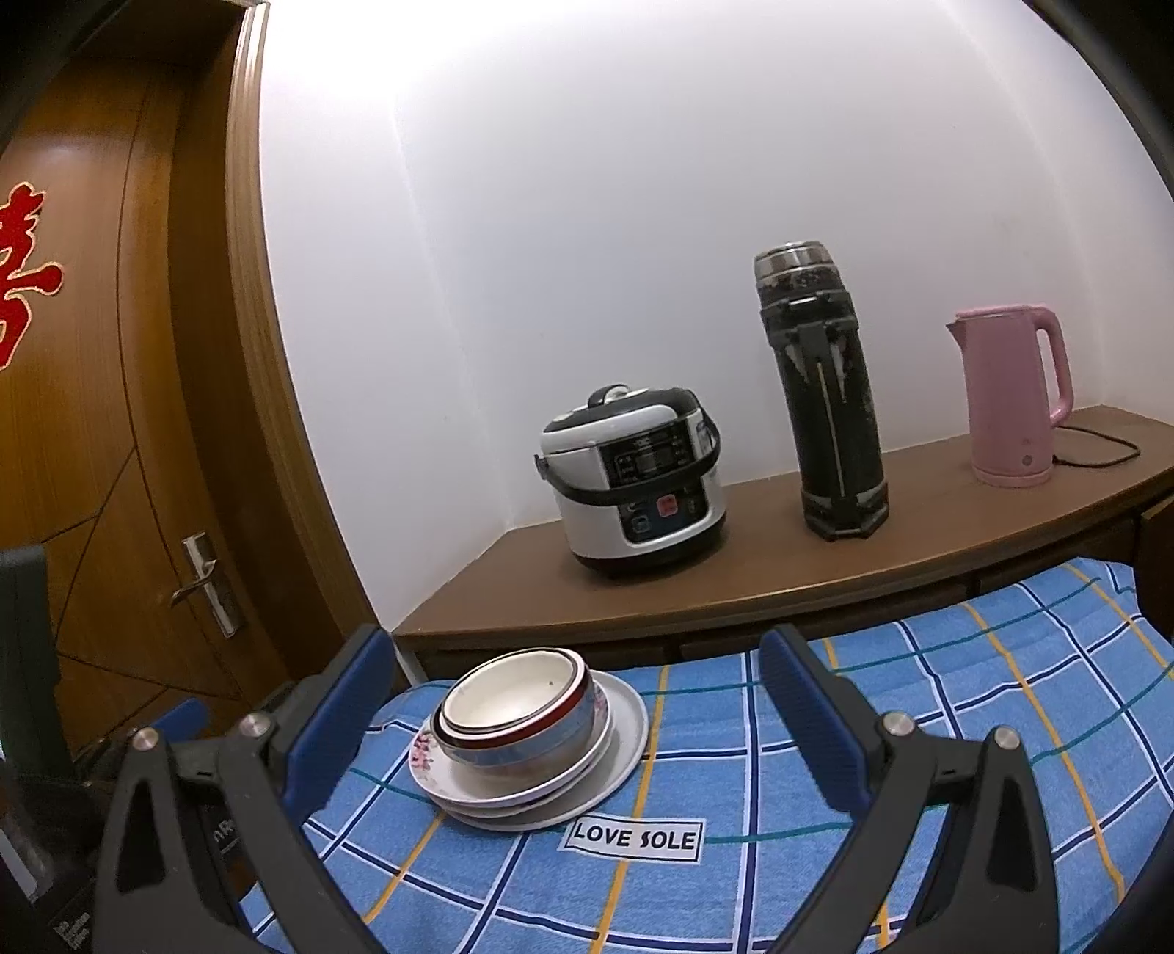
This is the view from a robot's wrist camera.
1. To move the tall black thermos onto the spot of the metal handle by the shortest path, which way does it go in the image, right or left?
left
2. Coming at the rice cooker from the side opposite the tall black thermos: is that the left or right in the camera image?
left
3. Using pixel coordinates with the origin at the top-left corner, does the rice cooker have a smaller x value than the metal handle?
no
